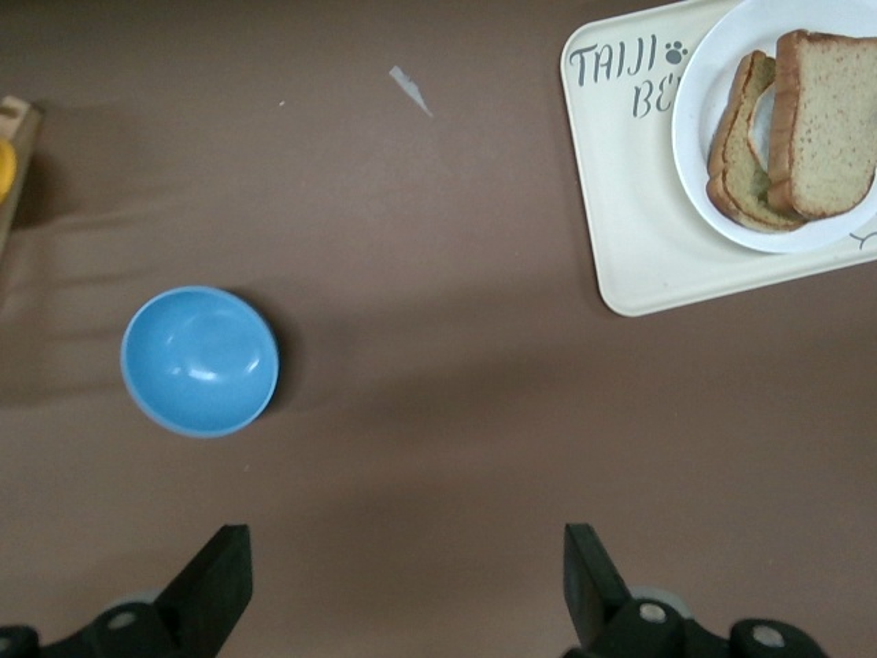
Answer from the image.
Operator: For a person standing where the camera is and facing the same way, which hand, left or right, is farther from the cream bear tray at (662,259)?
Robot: left
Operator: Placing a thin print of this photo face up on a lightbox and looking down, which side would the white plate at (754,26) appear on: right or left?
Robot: right
